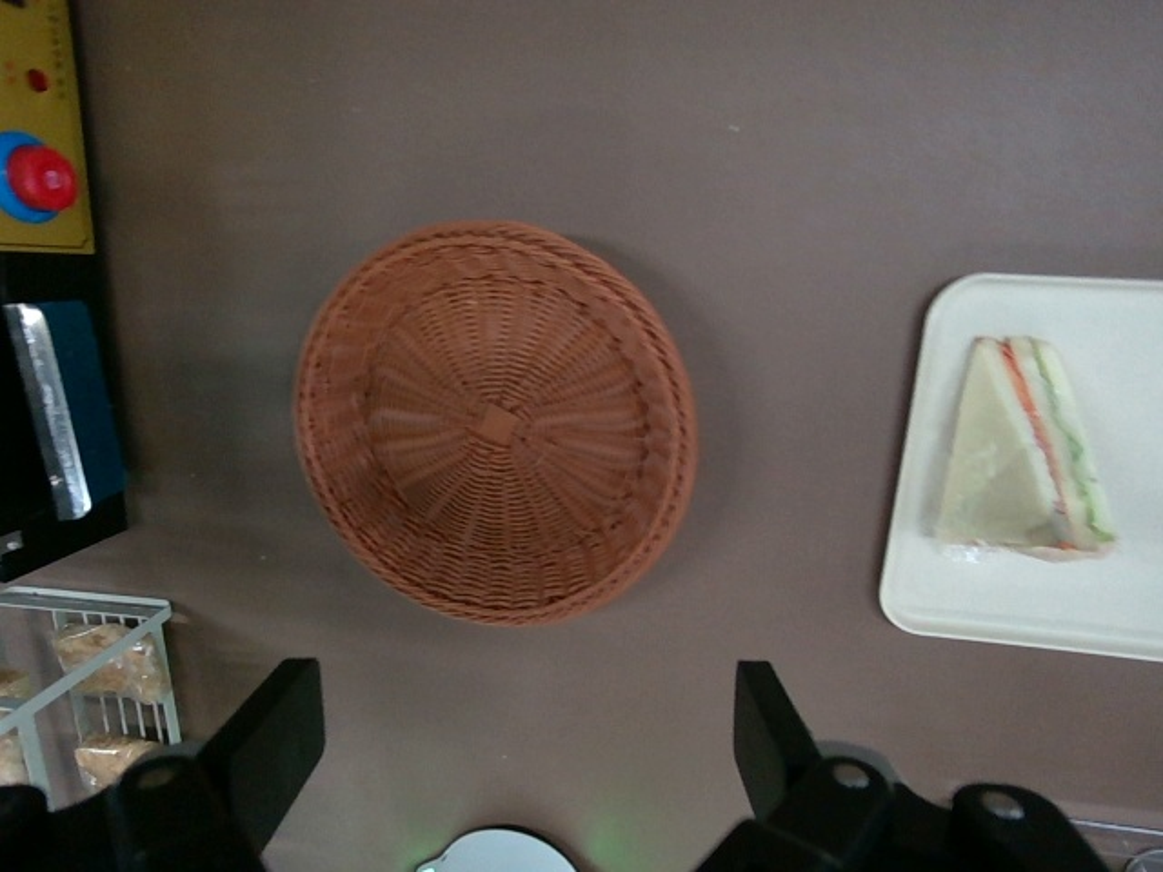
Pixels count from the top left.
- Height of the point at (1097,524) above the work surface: 0.029 m
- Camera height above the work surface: 0.513 m
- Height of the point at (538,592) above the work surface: 0.041 m
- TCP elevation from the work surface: 0.375 m
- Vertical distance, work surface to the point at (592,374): 0.016 m
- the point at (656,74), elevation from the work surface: 0.000 m
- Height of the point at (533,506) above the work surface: 0.016 m
